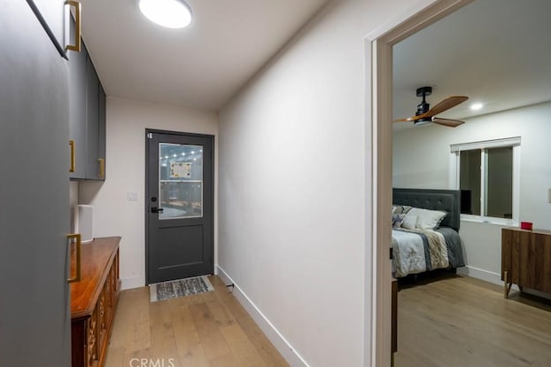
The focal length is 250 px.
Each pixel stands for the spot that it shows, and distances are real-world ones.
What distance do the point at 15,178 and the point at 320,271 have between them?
146 cm

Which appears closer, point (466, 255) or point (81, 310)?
point (81, 310)

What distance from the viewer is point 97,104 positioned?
255cm

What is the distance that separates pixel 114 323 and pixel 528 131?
5403 millimetres

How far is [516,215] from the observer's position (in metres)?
3.50

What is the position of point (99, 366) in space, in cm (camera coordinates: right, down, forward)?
(-117, 121, 166)

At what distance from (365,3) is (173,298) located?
329 cm

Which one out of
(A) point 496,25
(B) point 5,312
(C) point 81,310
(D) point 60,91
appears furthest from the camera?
(A) point 496,25

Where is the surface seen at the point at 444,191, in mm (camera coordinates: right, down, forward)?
(2881, 143, 4276)

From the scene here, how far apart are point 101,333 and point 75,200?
65.5 inches

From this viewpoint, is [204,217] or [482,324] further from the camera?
[204,217]

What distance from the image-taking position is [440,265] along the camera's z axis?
361 cm

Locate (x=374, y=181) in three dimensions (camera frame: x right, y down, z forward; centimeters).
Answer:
(48, -1, 121)

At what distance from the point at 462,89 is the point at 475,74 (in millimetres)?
400

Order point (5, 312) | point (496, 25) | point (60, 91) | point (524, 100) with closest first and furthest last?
point (5, 312), point (60, 91), point (496, 25), point (524, 100)

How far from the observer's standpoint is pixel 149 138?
333 centimetres

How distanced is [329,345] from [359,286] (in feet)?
1.62

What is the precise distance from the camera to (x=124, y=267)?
10.6 feet

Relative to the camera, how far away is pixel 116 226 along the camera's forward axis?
3.16 metres

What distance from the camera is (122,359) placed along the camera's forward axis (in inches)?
75.9

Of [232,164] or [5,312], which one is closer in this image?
[5,312]

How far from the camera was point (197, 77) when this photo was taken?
8.32ft

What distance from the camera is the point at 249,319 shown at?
2.52m
